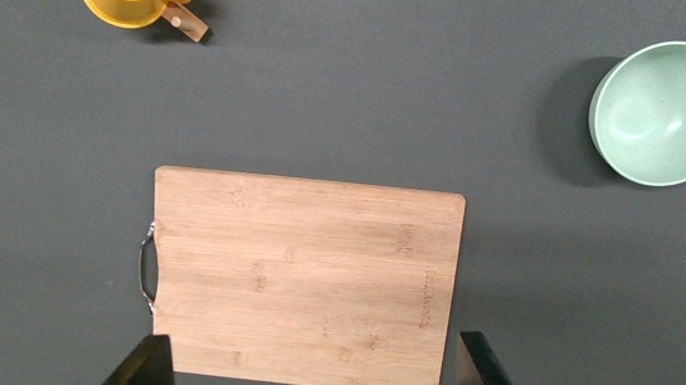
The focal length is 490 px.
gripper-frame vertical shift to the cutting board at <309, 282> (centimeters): 8 down
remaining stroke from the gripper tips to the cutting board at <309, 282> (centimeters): 37
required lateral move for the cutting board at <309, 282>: left
